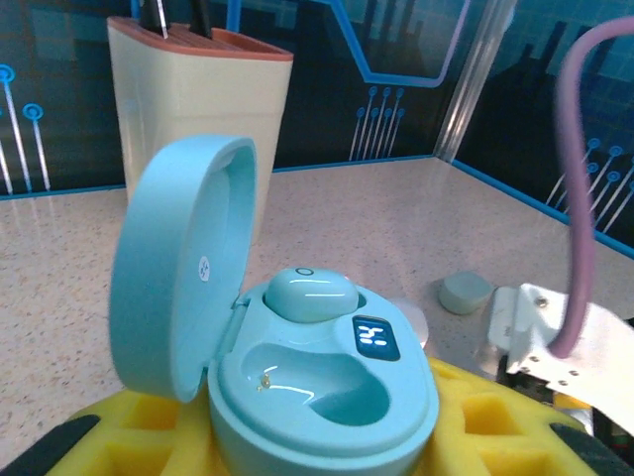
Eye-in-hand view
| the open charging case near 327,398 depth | 2.7 inches |
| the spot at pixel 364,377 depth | 2.6 inches |
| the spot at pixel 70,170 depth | 18.8 inches |
